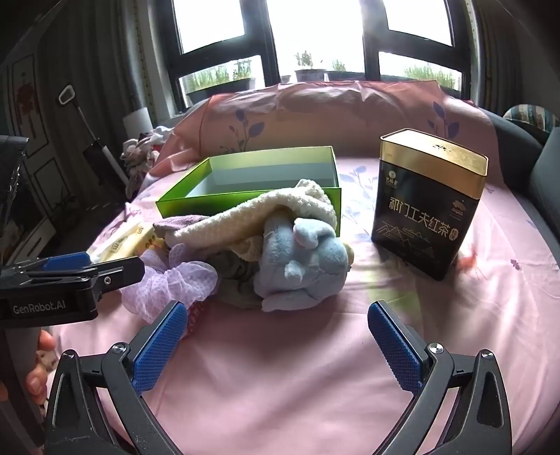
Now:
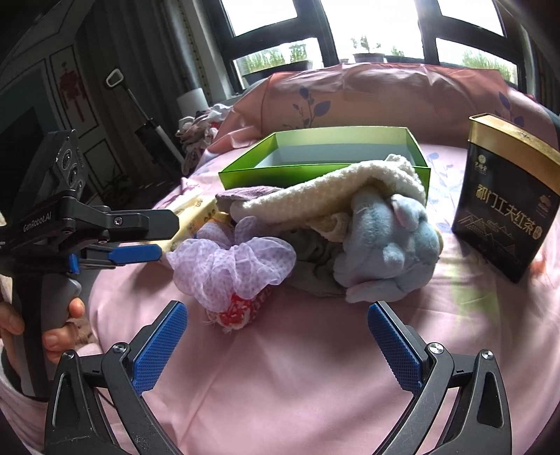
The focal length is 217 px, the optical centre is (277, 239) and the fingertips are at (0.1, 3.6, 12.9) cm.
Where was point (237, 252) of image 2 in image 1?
[169, 276]
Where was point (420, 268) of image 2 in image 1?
[327, 278]
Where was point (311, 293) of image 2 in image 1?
[236, 306]
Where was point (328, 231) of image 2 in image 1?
[244, 253]
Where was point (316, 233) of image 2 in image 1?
[236, 255]
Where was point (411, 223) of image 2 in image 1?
[308, 243]
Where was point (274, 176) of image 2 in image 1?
[203, 204]
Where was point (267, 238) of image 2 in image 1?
[193, 262]
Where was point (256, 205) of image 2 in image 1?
[184, 234]
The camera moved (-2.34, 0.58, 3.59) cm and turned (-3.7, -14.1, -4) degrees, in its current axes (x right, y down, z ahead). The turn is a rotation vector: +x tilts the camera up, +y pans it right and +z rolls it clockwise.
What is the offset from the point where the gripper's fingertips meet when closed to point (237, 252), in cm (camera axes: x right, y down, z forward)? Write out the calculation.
Same point in image 1: (169, 276)
Lens distortion: too large to triangulate
Depth by eye ≈ 16.0 cm
Right of the camera = (x - centre x) · depth / focal length = (237 - 277) · 16.0 / 217 = -2.9 cm
Down from the camera = (y - centre y) · depth / focal length = (252 - 239) · 16.0 / 217 = 1.0 cm
From the fingertips = (right, down, depth) - fingertips = (-2.9, 1.0, 16.0) - (0.1, 3.6, 12.9) = (-3.0, -2.6, 3.1) cm
Between the fingers? no
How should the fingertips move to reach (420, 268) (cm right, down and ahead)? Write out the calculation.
Same point in image 1: (327, 278)
Lens distortion: too large to triangulate
Depth by eye ≈ 14.4 cm
Right of the camera ≈ 11.3 cm
Down from the camera ≈ 2.3 cm
From the fingertips = (right, down, depth) - fingertips = (11.3, 2.3, 14.4) - (0.1, 3.6, 12.9) = (11.2, -1.3, 1.5) cm
Between the fingers? no
